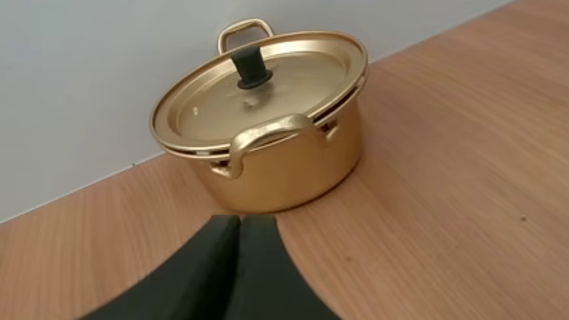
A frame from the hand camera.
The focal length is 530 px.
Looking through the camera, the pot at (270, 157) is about 332 mm away.
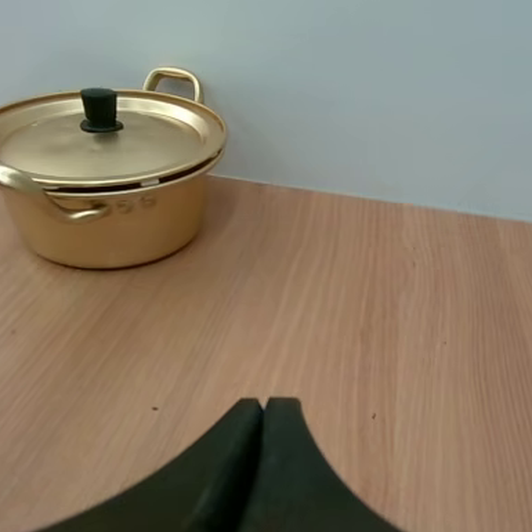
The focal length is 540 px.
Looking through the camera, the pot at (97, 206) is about 319 mm away.
